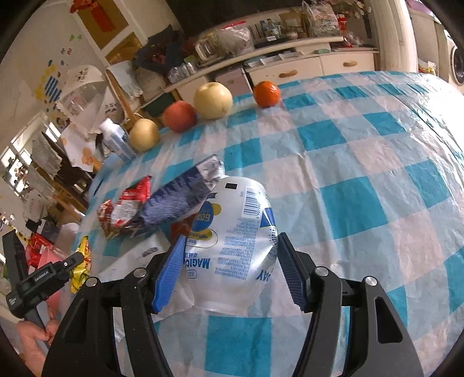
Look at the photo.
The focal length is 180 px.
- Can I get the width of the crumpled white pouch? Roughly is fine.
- 6 centimeters
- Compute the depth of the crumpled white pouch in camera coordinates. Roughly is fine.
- 10 centimeters
